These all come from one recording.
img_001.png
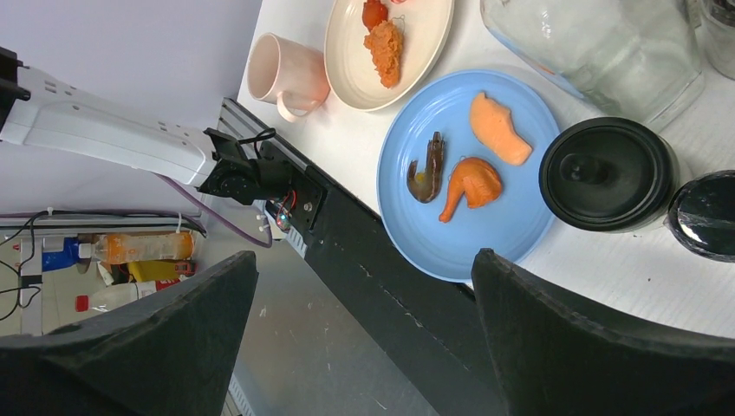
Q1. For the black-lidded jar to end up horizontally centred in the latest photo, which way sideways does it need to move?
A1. Left

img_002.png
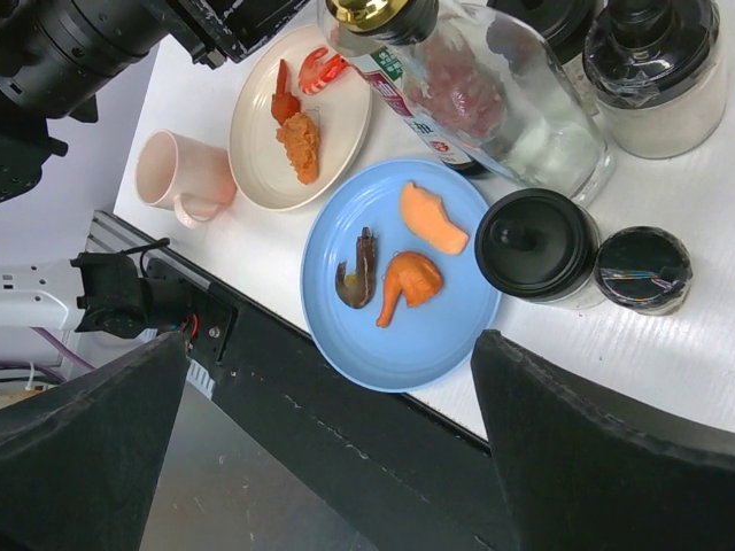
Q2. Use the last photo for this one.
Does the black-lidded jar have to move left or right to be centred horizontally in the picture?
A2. Left

